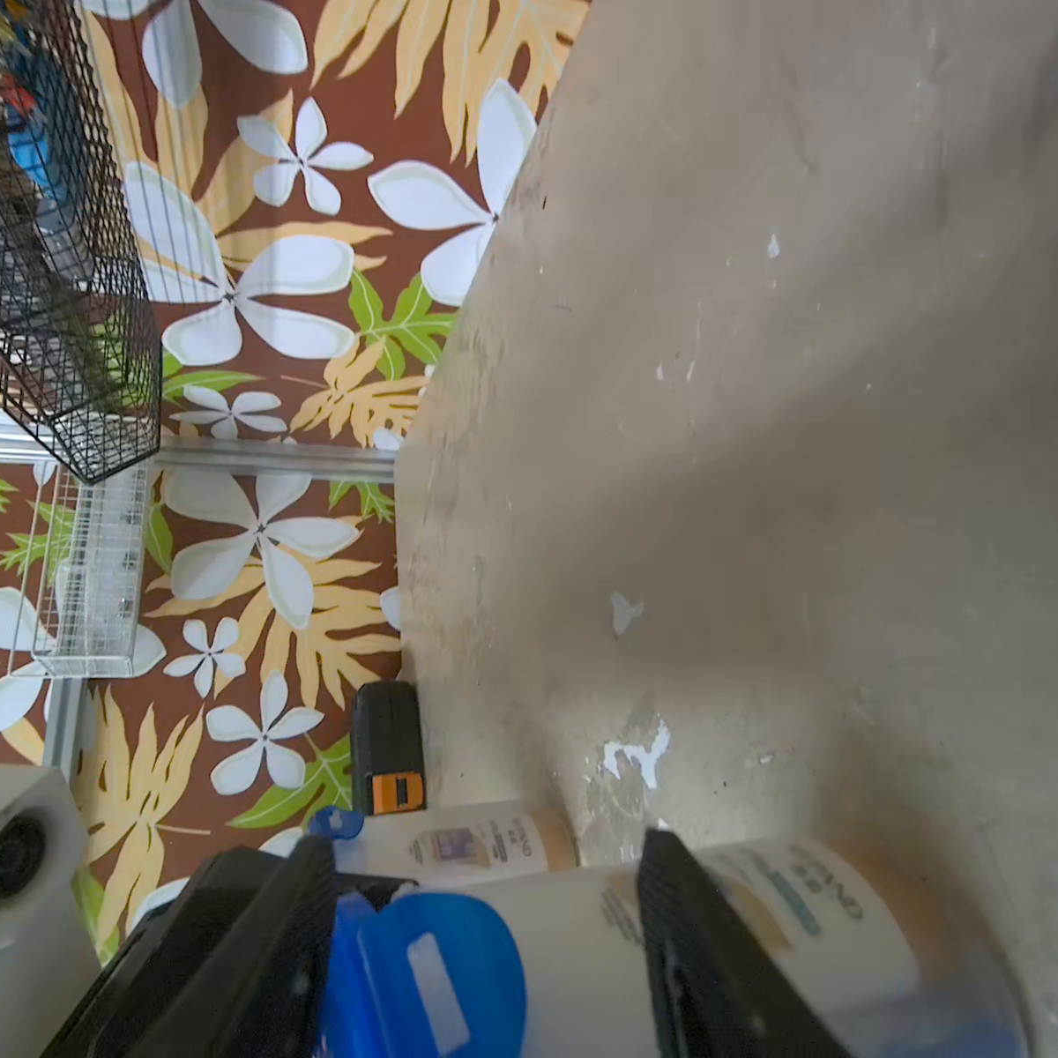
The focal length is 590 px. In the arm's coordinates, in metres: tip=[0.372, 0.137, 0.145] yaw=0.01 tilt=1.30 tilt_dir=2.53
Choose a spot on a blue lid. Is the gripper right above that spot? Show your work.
Blue lid: at (481, 998)
Where the gripper would land: (1045, 791)
Offset right in the picture ≈ -0.026 m
Offset up in the picture ≈ -0.034 m
Picture right, in the arm's axes = (cos(yaw), sin(yaw)) = (cos(0.01), sin(0.01)) = (1.000, 0.010)
Picture up, in the arm's axes = (-sin(yaw), cos(yaw)) = (-0.010, 1.000)
Move = offset right * picture right + offset up * picture up = -0.026 * (1.000, 0.010) + (-0.034) * (-0.010, 1.000) = (-0.026, -0.034) m
Target = tip + move = (0.372, 0.137) + (-0.026, -0.034) = (0.346, 0.103) m
Length of the move = sqrt((-0.026)^2 + (-0.034)^2) = 0.043 m
Lined up (within 0.02 m)? 0.043 >= 0.02, so no
